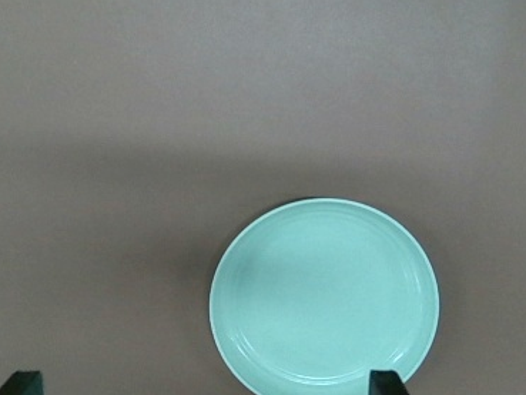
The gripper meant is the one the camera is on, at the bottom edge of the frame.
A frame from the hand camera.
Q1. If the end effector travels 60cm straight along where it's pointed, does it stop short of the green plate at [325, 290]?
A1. no

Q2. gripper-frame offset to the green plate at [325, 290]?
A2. right 0.084m / down 0.069m / forward 0.324m

